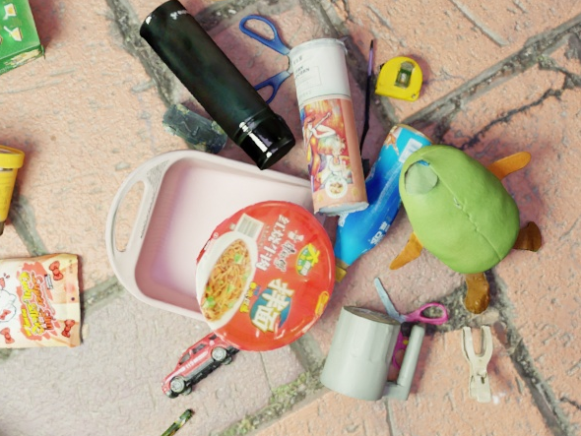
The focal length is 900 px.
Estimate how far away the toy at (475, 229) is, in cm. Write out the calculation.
Opposite edges: (470, 156), (470, 312)
True size across the line of sight ~ 19.9 cm
Size in the image = 312 - 156 = 156 px
Distance from the camera = focal length * true size / size in the image = 900 * 19.9 / 156 = 114.8 cm
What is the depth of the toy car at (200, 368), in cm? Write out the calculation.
Opposite edges: (165, 394), (232, 345)
True size across the line of sight ~ 11.0 cm
Size in the image = sqrt((232 - 165)**2 + (394 - 345)**2) = 83 px
Distance from the camera = focal length * true size / size in the image = 900 * 11.0 / 83 = 119.3 cm
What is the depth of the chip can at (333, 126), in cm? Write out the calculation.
Opposite edges: (315, 39), (343, 214)
True size across the line of sight ~ 22.4 cm
Size in the image = sqrt((343 - 315)**2 + (214 - 39)**2) = 177 px
Distance from the camera = focal length * true size / size in the image = 900 * 22.4 / 177 = 113.9 cm
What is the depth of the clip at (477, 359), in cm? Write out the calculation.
Opposite edges: (481, 326), (488, 402)
True size across the line of sight ~ 10.2 cm
Size in the image = sqrt((488 - 481)**2 + (402 - 326)**2) = 76 px
Distance from the camera = focal length * true size / size in the image = 900 * 10.2 / 76 = 120.8 cm
